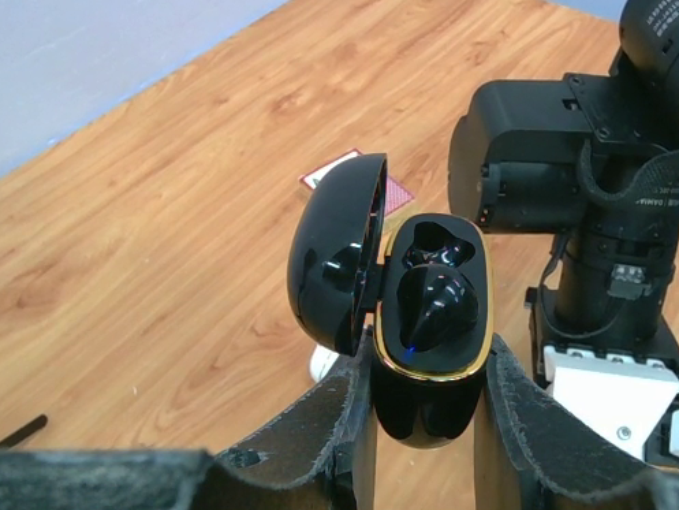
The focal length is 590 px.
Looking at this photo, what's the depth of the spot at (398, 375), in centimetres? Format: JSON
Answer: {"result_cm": 10.3}
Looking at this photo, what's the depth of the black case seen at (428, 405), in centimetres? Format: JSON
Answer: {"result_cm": 10.5}
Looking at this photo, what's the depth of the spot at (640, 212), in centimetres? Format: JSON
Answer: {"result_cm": 25.6}
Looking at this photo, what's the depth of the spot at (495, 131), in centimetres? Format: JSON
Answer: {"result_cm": 23.6}
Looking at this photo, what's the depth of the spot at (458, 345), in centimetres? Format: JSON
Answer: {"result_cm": 10.5}
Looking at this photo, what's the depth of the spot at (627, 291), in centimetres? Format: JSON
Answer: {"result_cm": 27.2}
